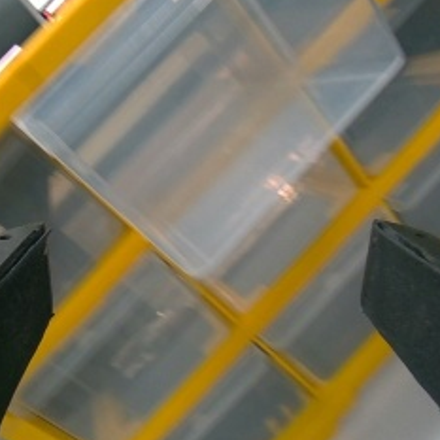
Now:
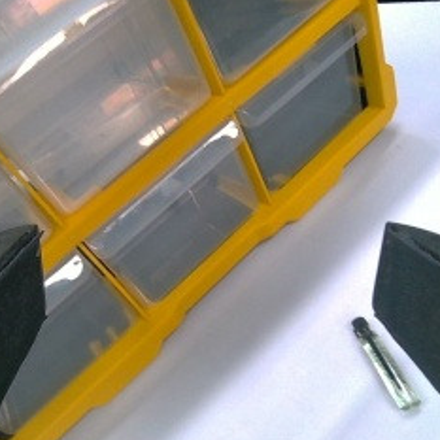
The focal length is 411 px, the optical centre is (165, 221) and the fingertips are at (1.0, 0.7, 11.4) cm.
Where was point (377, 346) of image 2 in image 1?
out of view
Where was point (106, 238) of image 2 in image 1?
[277, 330]
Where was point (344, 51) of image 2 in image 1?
out of view
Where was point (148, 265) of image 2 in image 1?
[315, 347]
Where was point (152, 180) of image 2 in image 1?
[312, 273]
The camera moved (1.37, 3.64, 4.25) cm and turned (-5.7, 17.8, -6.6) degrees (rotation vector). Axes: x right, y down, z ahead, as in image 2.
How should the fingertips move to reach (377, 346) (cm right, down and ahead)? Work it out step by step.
Match in image 1: out of view, so can't triangulate
Estimated depth: about 22.3 cm
Right of the camera: about 11.6 cm
Down from the camera: about 6.9 cm
From the fingertips = (right, down, depth) - fingertips = (11.6, 6.9, 22.3) - (1.0, 0.7, 11.4) = (10.6, 6.2, 10.9) cm
If I closed now, would that point be between the fingertips? no
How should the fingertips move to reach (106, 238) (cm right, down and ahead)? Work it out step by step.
Match in image 1: (277, 330)
Lens distortion: small
Without the rotation = (277, 330) rotated by (5.7, -17.8, 6.6) degrees = (136, 289)
Parallax in y = 289 - 238 = 51 px
Pixels from centre = 289 - 221 = 68 px
Depth = (focal length * move down - pixels from centre * move ahead) / parallax = (411 * 3.64 - 68 * 4.25) / 51 = (1496.04 - 289) / 51 = 1207.04 / 51 = 23.7 cm
Right of the camera = (x - centre x) * depth / focal length = (106 - 165) * 23.7 / 411 = -3.4 cm
Down from the camera = (y - centre y) * depth / focal length = (238 - 221) * 23.7 / 411 = 1.0 cm
From the fingertips = (right, down, depth) - fingertips = (-3.4, 1.0, 23.7) - (1.0, 0.7, 11.4) = (-4.4, 0.3, 12.3) cm
If I closed now, would that point be between the fingertips? no
